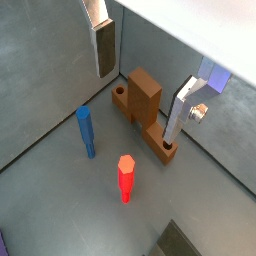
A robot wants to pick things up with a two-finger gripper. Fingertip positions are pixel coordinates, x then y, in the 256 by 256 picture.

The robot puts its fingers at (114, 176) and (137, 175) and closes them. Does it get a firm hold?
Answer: Yes

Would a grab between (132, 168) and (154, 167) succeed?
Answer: No

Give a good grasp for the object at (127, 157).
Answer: [[111, 176], [140, 177]]

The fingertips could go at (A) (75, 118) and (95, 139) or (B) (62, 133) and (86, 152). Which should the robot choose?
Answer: A

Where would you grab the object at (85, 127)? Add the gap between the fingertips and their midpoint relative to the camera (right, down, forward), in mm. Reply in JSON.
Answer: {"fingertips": [[73, 132], [98, 123]], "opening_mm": 44, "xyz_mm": [-68, -2, 274]}

